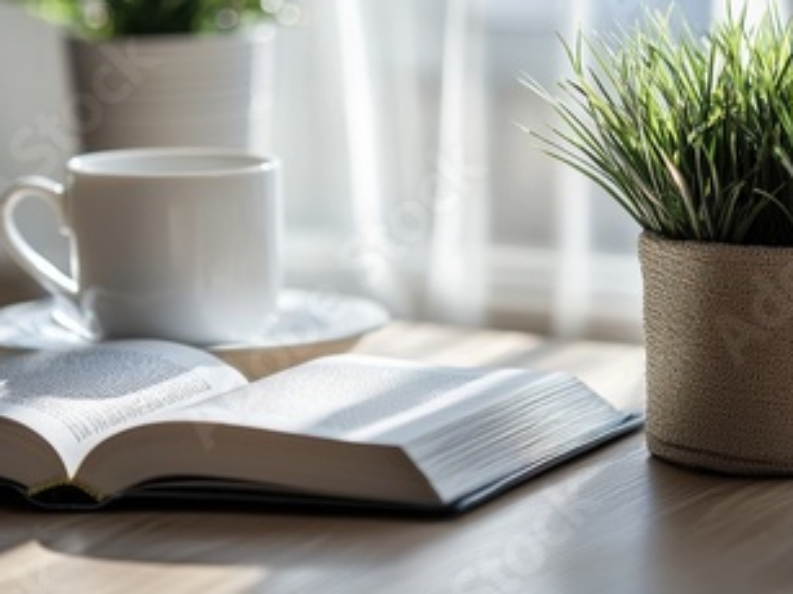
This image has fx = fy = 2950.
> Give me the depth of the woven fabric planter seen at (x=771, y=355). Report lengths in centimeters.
95.2 centimetres
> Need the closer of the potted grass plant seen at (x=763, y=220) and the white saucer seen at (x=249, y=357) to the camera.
The potted grass plant
